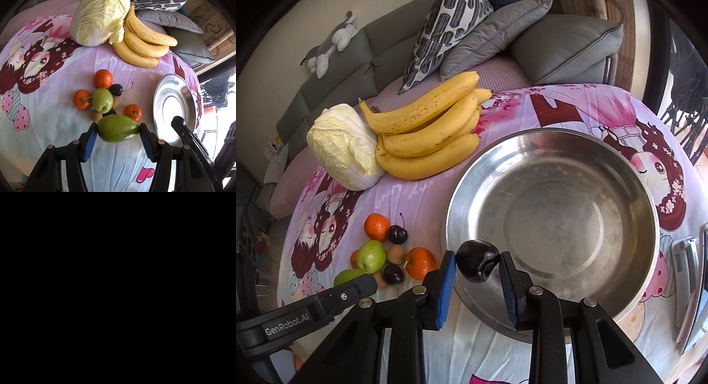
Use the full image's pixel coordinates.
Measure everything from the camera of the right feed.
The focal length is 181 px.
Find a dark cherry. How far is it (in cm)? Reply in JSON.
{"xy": [478, 260], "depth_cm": 10.7}
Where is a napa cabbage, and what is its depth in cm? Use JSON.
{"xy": [345, 147], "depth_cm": 19.6}
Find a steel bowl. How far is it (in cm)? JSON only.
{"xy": [555, 213], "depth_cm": 18.5}
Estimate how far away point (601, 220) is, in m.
0.16
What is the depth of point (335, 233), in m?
0.27
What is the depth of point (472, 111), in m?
0.23
